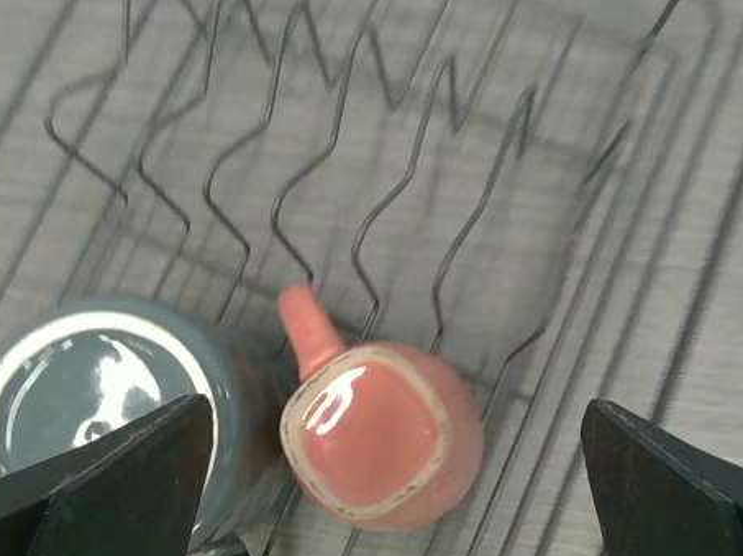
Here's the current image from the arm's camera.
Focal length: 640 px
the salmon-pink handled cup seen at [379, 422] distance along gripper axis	0.5 inches
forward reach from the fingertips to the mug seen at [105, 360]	1.2 inches
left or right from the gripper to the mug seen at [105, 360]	left
